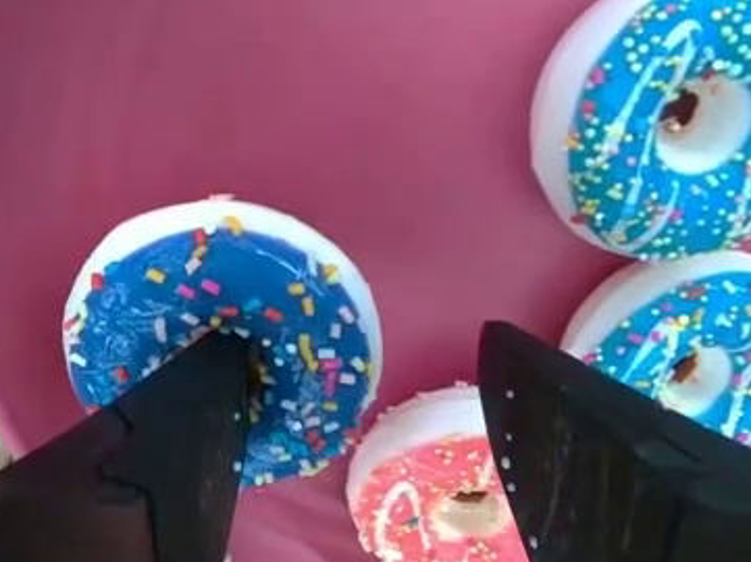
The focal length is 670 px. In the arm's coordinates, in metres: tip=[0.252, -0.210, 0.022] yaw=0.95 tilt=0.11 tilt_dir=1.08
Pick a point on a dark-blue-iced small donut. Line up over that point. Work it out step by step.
Dark-blue-iced small donut: at (306, 346)
Spot straight below the gripper: (363, 370)
Gap right in the image ≈ -0.010 m
Gap up in the image ≈ 0.009 m
Image right, in the arm's axes = (cos(yaw), sin(yaw)) = (cos(0.95), sin(0.95)) = (0.582, 0.813)
Image up, in the arm's axes = (-sin(yaw), cos(yaw)) = (-0.813, 0.582)
Move = gap right × image right + gap up × image up = -0.010 × (0.582, 0.813) + 0.009 × (-0.813, 0.582) = (-0.013, -0.003) m
New position = tip + move = (0.252, -0.210) + (-0.013, -0.003) = (0.239, -0.213) m
Distance to move = √((-0.013)² + (-0.003)²) = 0.013 m
Lined up before moving (within 0.02 m)? 0.013 < 0.02, so yes
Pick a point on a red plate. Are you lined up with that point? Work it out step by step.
Red plate: at (323, 113)
Spot straight below the gripper: (363, 370)
Gap right in the image ≈ -0.004 m
Gap up in the image ≈ 0.039 m
Image right, in the arm's axes = (cos(yaw), sin(yaw)) = (cos(0.95), sin(0.95)) = (0.582, 0.813)
Image up, in the arm's axes = (-sin(yaw), cos(yaw)) = (-0.813, 0.582)
Move = gap right × image right + gap up × image up = -0.004 × (0.582, 0.813) + 0.039 × (-0.813, 0.582) = (-0.034, 0.019) m
New position = tip + move = (0.252, -0.210) + (-0.034, 0.019) = (0.218, -0.191) m
Distance to move = √((-0.034)² + 0.019²) = 0.039 m
Lined up (within 0.02 m)? 0.039 ≥ 0.02, so no
